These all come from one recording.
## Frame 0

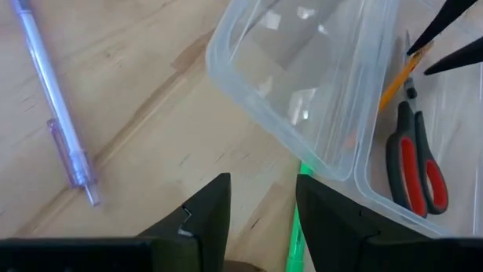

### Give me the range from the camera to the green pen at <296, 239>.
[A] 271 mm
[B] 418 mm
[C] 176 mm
[C] 176 mm

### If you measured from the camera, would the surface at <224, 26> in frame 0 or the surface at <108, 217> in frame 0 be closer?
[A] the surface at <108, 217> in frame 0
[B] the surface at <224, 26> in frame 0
[A] the surface at <108, 217> in frame 0

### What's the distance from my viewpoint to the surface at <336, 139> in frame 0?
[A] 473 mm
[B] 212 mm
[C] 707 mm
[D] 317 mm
[B] 212 mm

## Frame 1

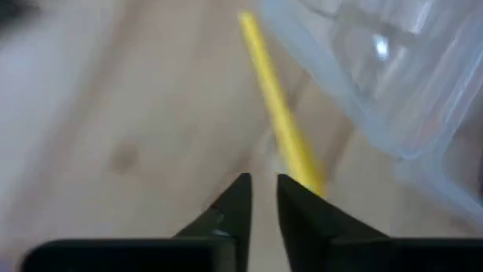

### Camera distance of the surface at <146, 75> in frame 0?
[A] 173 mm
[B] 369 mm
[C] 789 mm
[A] 173 mm

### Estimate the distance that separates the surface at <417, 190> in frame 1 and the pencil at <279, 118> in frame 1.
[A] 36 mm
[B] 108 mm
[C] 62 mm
[B] 108 mm

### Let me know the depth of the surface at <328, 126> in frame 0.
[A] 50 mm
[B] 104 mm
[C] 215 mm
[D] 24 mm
[C] 215 mm

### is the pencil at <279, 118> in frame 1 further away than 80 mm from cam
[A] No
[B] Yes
[B] Yes

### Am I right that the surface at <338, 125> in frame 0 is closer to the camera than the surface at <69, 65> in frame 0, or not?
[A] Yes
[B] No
[B] No

